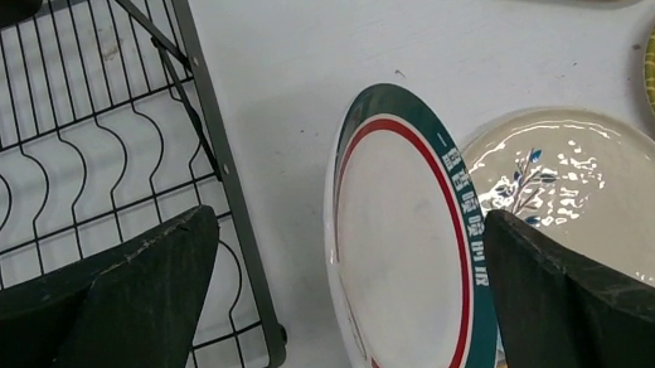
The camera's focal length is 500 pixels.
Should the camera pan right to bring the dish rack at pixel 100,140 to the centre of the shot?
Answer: no
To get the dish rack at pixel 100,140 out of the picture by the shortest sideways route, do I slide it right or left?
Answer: left
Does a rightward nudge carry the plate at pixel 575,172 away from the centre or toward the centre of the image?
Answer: away from the centre
